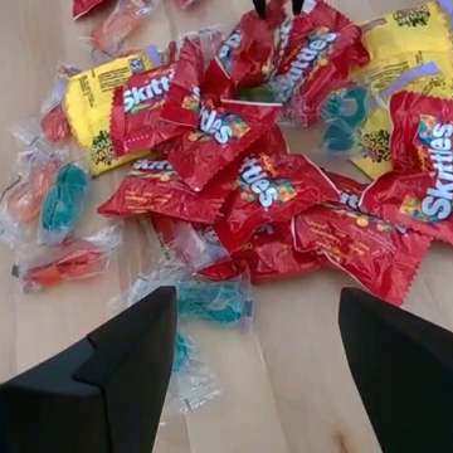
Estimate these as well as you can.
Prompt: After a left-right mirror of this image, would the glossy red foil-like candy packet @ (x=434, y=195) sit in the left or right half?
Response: left

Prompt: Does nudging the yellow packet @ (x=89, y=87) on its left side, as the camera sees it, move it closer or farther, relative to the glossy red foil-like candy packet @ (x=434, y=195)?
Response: closer

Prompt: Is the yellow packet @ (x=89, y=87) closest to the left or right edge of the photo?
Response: left

